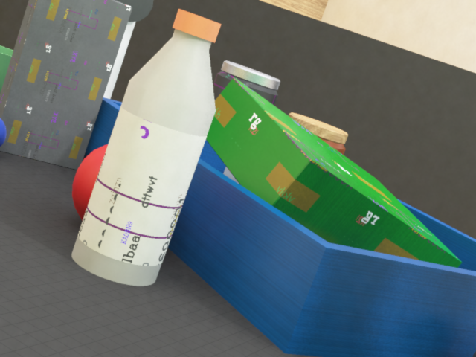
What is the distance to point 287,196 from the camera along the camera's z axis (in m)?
0.620

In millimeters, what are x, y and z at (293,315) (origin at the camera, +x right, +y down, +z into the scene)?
(36, 89, 524)

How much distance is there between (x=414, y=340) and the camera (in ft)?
1.922

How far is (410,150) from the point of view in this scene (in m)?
1.347

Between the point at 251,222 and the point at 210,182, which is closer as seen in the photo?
the point at 251,222

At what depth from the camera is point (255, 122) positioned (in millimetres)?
679

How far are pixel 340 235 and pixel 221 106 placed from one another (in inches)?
6.30

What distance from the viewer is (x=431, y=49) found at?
428.0 centimetres

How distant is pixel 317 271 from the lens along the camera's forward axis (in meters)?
0.514

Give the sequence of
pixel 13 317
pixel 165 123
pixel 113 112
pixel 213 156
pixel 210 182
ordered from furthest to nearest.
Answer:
pixel 213 156, pixel 113 112, pixel 210 182, pixel 165 123, pixel 13 317

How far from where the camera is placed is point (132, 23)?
102.6 cm

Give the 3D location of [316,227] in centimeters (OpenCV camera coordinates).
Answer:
(6.3, 4.0, 64.9)

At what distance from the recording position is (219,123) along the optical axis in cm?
71.4

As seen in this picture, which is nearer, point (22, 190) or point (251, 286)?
point (251, 286)

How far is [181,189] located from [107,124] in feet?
0.903

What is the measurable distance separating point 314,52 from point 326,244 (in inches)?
37.06

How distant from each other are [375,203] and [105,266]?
237 millimetres

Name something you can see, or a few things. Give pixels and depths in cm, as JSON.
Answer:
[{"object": "box", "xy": [314, 180], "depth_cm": 62.2}]
